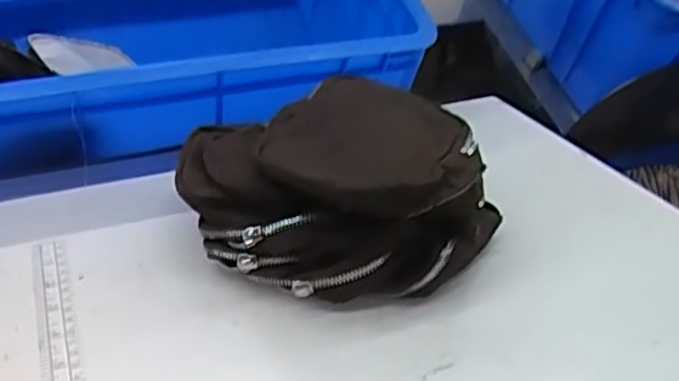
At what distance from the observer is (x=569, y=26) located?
86.4cm

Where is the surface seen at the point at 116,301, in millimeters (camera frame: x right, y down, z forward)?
(-136, 68, 412)

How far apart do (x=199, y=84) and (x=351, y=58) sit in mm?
135

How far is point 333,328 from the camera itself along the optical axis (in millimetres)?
392

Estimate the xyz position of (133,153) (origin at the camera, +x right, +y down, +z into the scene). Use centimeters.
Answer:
(-17.7, -3.2, 57.9)

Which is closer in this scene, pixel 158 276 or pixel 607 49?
pixel 158 276

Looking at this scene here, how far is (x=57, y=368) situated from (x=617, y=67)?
69.1 centimetres

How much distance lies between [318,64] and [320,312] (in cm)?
26.1

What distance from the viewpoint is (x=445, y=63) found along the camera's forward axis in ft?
3.426

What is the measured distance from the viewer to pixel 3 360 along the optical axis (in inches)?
14.24

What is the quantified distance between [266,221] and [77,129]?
224mm

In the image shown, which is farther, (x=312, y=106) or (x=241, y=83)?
(x=241, y=83)

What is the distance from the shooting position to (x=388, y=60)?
0.615 meters

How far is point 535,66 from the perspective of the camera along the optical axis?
0.924m

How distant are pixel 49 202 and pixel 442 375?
329mm

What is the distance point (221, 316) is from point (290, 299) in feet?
0.138

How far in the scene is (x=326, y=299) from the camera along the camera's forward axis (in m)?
0.405

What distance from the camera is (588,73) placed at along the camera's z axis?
84.2 centimetres

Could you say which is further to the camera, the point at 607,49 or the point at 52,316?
the point at 607,49

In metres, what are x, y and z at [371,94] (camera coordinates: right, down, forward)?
(0.022, -0.067, 0.469)

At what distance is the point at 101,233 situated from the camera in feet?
1.583

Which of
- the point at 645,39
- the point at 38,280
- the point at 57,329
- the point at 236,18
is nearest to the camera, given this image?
the point at 57,329

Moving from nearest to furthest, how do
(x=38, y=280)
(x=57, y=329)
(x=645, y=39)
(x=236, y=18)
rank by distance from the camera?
(x=57, y=329) < (x=38, y=280) < (x=645, y=39) < (x=236, y=18)
